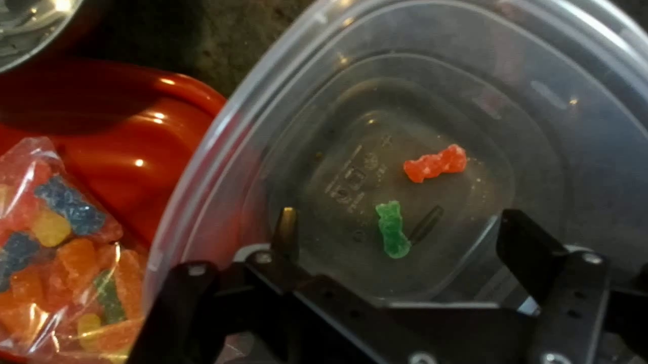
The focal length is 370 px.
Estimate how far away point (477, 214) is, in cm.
19.4
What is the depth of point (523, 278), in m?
0.14
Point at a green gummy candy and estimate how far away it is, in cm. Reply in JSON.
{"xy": [390, 223], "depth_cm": 19.1}
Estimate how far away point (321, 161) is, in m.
0.18
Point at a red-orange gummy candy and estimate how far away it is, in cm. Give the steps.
Location: (127, 271)
Edges: (128, 249), (128, 318)
Span in the image = 318 - 249 = 69 px
Actual span ≈ 3.1 cm
Depth = focal length · actual span / span in the image = 370 · 3.1 / 69 = 16.6 cm
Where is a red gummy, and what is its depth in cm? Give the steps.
Location: (446, 162)
Edges: (407, 174), (466, 155)
Span in the image = √((466 - 407)² + (174 - 155)²) = 62 px
Actual span ≈ 3.0 cm
Depth = focal length · actual span / span in the image = 370 · 3.0 / 62 = 17.9 cm
